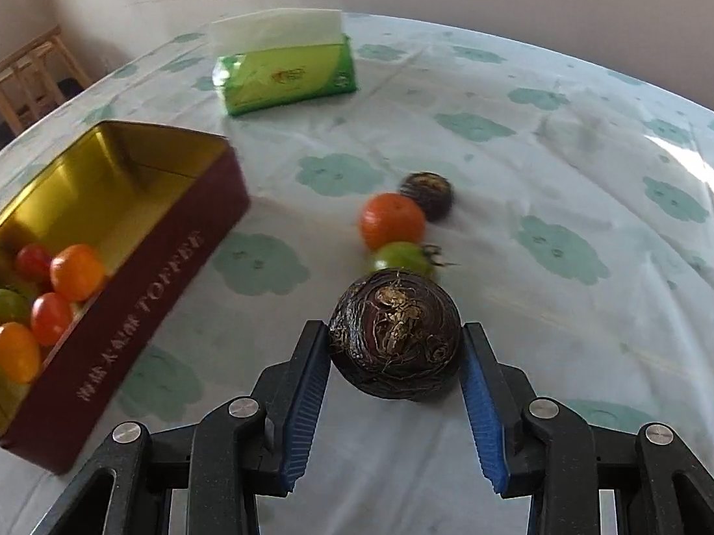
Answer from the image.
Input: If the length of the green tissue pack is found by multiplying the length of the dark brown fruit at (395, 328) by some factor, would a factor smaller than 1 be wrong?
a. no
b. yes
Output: b
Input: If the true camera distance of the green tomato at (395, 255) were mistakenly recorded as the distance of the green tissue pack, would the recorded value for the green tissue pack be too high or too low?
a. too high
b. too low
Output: b
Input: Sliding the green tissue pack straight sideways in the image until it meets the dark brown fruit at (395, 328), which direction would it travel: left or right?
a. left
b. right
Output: b
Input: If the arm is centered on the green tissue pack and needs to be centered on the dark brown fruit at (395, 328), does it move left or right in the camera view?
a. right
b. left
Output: a
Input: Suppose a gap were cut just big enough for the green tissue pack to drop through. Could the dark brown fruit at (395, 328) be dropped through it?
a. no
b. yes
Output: b
